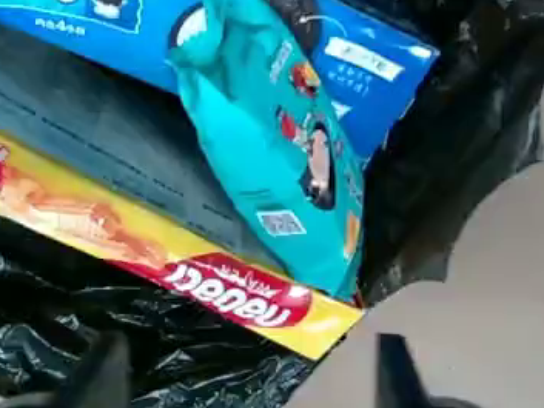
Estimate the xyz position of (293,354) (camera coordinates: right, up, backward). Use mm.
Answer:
(12, -82, -332)

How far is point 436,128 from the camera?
26.7 centimetres

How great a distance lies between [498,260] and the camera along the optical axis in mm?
379

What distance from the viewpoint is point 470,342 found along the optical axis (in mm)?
428

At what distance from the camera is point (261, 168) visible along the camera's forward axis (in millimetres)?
203

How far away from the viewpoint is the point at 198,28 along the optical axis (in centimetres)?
21.5

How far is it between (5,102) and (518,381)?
0.416 metres

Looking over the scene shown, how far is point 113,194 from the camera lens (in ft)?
0.697

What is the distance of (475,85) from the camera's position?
25.5cm

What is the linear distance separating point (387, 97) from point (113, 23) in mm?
109

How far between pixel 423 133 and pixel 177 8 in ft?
0.417

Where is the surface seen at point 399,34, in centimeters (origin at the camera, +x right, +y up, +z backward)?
(4.8, 6.4, -22.0)

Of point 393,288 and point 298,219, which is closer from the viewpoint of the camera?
point 298,219

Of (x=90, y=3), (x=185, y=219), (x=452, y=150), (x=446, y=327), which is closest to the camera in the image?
(x=90, y=3)

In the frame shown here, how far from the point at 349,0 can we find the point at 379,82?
35 mm

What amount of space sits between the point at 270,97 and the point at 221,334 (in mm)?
191

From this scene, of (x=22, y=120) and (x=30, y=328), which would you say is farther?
(x=30, y=328)

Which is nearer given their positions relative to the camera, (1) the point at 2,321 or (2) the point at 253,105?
(2) the point at 253,105

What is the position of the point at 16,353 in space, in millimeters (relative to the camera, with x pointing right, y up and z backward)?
(-132, -77, -317)

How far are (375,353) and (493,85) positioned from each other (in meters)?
0.239

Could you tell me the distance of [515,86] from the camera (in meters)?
0.239

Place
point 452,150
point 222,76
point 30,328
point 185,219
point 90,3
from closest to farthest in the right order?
point 222,76, point 90,3, point 185,219, point 452,150, point 30,328

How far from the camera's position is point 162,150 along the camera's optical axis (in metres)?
0.242
